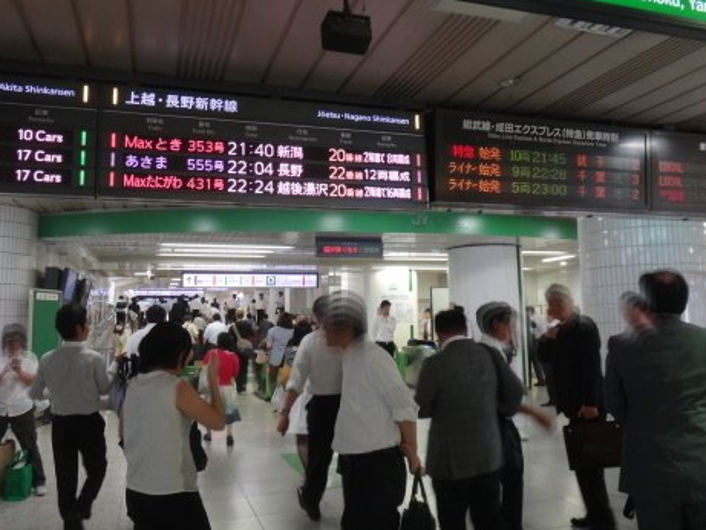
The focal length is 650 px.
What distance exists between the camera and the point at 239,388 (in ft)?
42.8

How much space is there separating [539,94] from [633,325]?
1770 millimetres

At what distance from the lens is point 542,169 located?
4496 mm

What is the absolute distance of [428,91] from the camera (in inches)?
177

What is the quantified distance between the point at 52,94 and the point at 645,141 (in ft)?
13.4

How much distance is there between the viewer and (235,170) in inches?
155

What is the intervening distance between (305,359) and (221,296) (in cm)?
3224

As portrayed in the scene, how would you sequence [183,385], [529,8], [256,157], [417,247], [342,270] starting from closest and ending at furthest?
[529,8] → [183,385] → [256,157] → [417,247] → [342,270]

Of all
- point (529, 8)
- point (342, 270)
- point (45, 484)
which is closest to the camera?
point (529, 8)

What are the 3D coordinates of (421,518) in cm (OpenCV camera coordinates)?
(35, 126, 325)

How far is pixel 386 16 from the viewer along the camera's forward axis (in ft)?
11.6

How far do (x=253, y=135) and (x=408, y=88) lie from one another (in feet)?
3.82

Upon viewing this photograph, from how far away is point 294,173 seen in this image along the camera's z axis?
404cm

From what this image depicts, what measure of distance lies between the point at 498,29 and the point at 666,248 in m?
3.78

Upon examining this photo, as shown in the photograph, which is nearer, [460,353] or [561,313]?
[460,353]

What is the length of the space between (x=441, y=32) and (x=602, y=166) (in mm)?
1723

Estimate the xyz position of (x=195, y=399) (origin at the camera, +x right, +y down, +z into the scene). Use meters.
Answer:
(-0.68, 0.58, 2.85)

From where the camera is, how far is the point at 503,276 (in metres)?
12.3

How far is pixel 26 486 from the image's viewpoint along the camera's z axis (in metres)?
5.54

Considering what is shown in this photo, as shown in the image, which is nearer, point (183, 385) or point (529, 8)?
point (529, 8)

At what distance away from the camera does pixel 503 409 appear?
136 inches

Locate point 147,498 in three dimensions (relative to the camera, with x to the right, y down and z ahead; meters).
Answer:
(-0.85, 0.97, 2.75)

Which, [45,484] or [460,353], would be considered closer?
[460,353]
